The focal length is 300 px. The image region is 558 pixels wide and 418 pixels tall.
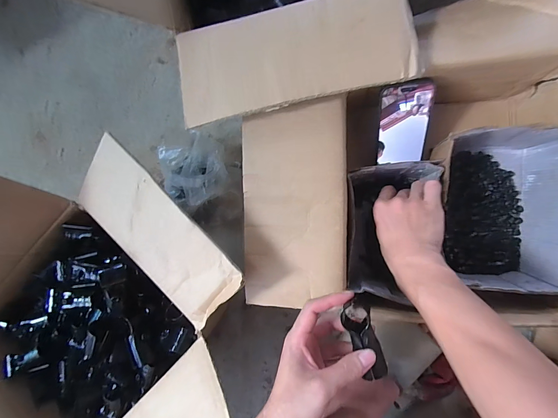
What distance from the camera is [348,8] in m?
0.365

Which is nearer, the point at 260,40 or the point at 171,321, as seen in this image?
the point at 260,40

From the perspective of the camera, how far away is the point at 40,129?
23.59 inches

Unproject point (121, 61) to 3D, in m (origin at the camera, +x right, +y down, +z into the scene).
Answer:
(-0.305, -0.285, 0.569)

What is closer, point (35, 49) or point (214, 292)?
point (214, 292)

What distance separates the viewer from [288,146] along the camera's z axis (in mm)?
390

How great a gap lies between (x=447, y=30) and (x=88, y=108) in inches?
24.64

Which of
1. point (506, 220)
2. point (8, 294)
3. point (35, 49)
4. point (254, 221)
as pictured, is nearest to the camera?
point (254, 221)

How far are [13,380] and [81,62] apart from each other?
1.922 feet

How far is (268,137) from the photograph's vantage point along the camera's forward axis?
1.292 feet

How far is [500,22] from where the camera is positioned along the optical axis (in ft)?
1.232

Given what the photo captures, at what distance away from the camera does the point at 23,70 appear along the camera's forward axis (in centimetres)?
58.9

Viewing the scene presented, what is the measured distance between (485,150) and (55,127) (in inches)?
31.07

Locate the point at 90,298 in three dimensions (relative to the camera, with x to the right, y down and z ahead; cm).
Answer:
(-28.7, 13.6, 44.8)

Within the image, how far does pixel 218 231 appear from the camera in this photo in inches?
21.99

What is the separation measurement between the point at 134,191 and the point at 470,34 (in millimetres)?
477

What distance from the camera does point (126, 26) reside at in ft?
1.853

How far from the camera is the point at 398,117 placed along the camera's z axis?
0.423 meters

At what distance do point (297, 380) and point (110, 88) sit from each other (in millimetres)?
602

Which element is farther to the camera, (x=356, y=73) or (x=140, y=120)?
(x=140, y=120)

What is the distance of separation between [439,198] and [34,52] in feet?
2.570

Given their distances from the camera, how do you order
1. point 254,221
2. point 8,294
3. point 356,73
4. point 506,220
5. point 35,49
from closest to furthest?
point 356,73 < point 254,221 < point 506,220 < point 8,294 < point 35,49

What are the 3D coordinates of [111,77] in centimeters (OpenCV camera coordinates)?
(-32.6, -25.6, 57.3)
